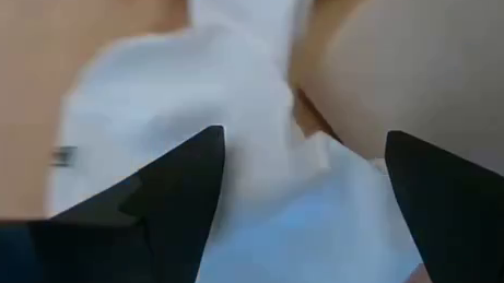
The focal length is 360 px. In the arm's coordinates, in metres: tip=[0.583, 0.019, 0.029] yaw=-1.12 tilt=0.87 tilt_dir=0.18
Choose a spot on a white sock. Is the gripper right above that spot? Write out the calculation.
White sock: at (236, 60)
Spot straight below the gripper: (294, 160)
Gap right in the picture: about -0.019 m
Gap up in the picture: about 0.036 m
Picture right, in the arm's axes = (cos(yaw), sin(yaw)) = (cos(-1.12), sin(-1.12)) = (0.436, -0.900)
Picture up, in the arm's axes = (-sin(yaw), cos(yaw)) = (0.900, 0.436)
Move = gap right * picture right + gap up * picture up = -0.019 * (0.436, -0.900) + 0.036 * (0.900, 0.436) = (0.024, 0.033) m
New position = tip + move = (0.583, 0.019) + (0.024, 0.033) = (0.607, 0.052) m
Distance to move = sqrt(0.024^2 + 0.033^2) = 0.041 m
Lined up (within 0.02 m)? 0.041 >= 0.02, so no
